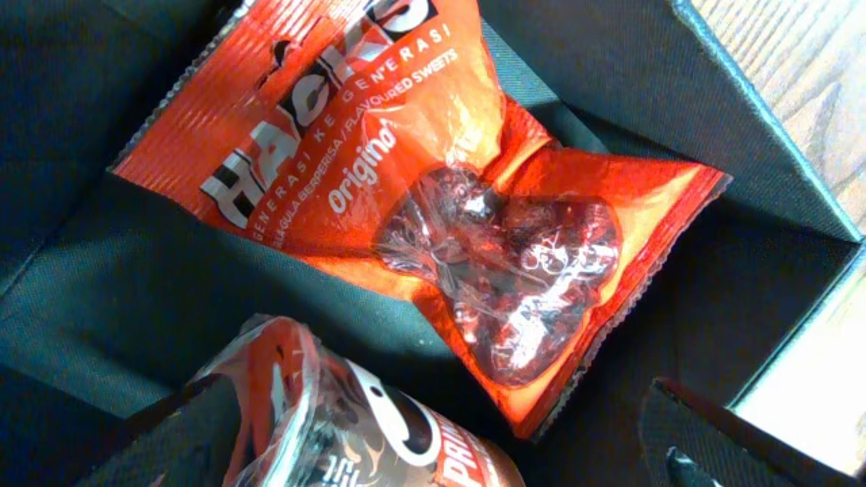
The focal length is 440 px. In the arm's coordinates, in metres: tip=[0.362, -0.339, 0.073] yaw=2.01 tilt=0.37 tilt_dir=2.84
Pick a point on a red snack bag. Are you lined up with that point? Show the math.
Red snack bag: pixel (341, 142)
Where the gripper would land: (380, 291)
Error right in the image ≈ -0.016 m
Error up in the image ≈ 0.055 m
Image right, in the arm's axes = (cos(yaw), sin(yaw)) = (cos(2.01), sin(2.01)) = (-0.425, 0.905)
Image up, in the arm's axes = (-sin(yaw), cos(yaw)) = (-0.905, -0.425)
Move = error right × image right + error up × image up = -0.016 × (-0.425, 0.905) + 0.055 × (-0.905, -0.425) = (-0.043, -0.038) m
Goal = tip + move = (0.362, -0.339) + (-0.043, -0.038) = (0.319, -0.377) m
Distance to move = √((-0.043)² + (-0.038)²) = 0.057 m
Lined up (within 0.02 m)? 0.057 ≥ 0.02, so no
